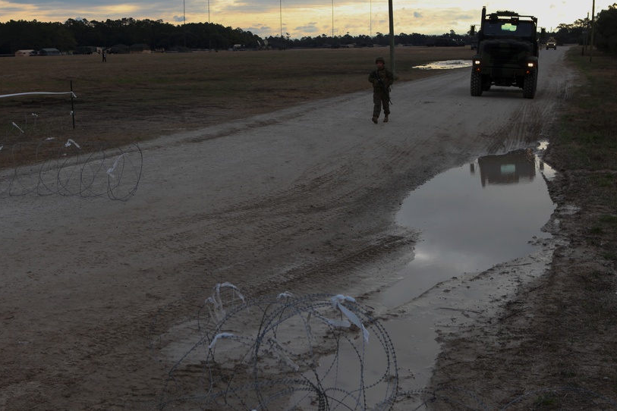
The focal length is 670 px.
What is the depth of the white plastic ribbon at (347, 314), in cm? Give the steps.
Endpoints: (331, 297), (369, 339)
True size ~ 31.9 cm
Apparent size = sqrt((369 - 331)**2 + (339 - 297)**2) = 57 px
Depth = focal length * true size / apparent size = 670 * 31.9 / 57 = 375.0 cm
